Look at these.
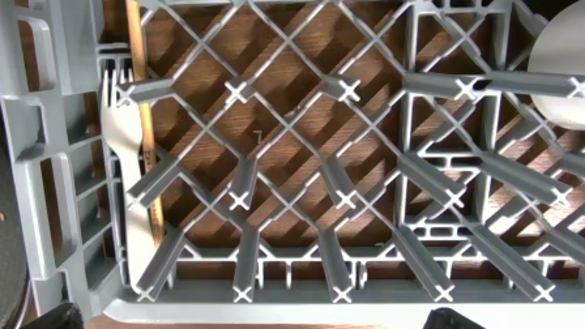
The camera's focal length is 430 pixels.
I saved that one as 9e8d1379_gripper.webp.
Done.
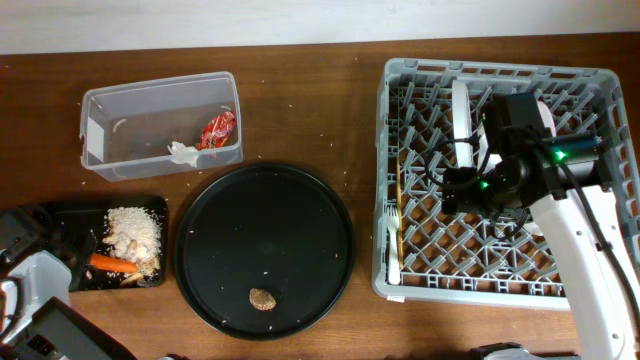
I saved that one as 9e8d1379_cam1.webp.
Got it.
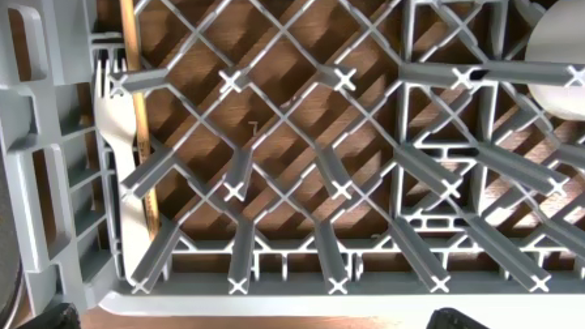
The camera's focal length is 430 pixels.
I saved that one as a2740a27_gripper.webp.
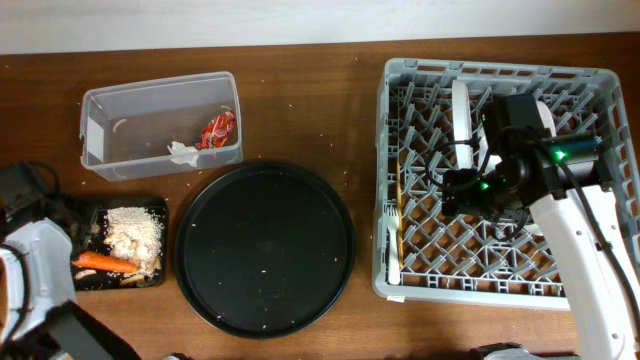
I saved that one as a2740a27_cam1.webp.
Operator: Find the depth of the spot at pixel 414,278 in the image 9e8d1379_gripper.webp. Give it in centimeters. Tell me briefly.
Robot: Close to 32.5 cm.
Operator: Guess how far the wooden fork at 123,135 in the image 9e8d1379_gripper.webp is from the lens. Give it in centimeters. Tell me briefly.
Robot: Roughly 27.1 cm from the viewpoint.
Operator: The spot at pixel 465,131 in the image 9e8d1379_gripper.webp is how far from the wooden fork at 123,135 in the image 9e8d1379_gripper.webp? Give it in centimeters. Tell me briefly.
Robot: About 22.3 cm, straight-line.
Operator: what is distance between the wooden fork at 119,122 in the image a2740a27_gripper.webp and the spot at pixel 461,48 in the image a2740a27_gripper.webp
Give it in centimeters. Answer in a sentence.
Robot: It comes to 22.3 cm.
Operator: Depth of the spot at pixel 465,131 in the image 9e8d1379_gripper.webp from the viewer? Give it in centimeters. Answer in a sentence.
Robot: It's about 28.5 cm away.
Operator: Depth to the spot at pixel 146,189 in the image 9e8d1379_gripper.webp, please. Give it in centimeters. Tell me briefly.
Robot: Close to 22.4 cm.
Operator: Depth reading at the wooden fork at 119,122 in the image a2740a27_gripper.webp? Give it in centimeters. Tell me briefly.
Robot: Somewhere near 26.6 cm.
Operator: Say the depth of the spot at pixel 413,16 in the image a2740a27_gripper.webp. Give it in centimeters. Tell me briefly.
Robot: 26.7 cm from the camera.
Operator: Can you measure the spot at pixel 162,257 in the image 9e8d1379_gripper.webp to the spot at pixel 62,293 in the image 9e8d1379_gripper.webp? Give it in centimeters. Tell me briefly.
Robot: Approximately 6.1 cm.
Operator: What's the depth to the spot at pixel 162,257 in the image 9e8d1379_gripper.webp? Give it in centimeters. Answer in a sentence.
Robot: It's roughly 25.7 cm from the lens.
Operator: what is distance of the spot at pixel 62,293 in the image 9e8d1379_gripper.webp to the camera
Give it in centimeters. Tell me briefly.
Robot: Approximately 23.5 cm.
